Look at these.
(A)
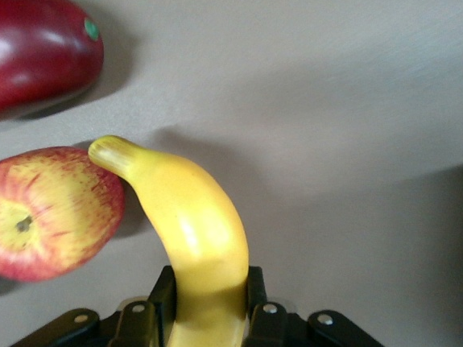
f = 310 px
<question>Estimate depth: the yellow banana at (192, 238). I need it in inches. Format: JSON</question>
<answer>{"estimate_in": 5.4}</answer>
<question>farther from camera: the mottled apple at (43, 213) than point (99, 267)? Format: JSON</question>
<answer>{"estimate": false}</answer>
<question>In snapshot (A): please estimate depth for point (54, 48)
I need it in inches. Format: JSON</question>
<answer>{"estimate_in": 5.9}</answer>
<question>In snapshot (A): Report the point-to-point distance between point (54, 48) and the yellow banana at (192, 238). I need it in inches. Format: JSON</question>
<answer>{"estimate_in": 4.5}</answer>
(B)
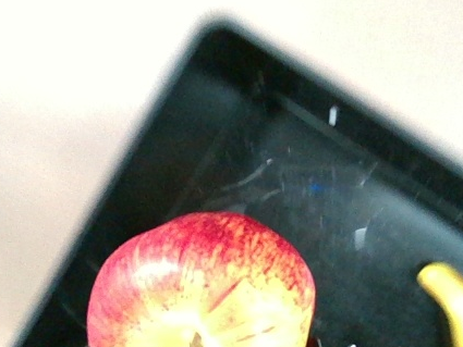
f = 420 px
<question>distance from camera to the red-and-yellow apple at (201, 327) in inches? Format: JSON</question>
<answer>{"estimate_in": 4.3}</answer>
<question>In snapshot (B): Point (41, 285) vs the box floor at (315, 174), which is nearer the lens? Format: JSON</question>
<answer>{"estimate": "box floor at (315, 174)"}</answer>
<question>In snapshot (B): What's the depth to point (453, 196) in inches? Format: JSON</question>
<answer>{"estimate_in": 8.9}</answer>
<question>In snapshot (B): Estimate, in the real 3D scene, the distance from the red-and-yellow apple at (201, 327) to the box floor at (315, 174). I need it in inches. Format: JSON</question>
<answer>{"estimate_in": 6.8}</answer>
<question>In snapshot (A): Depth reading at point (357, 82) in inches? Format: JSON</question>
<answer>{"estimate_in": 7.6}</answer>
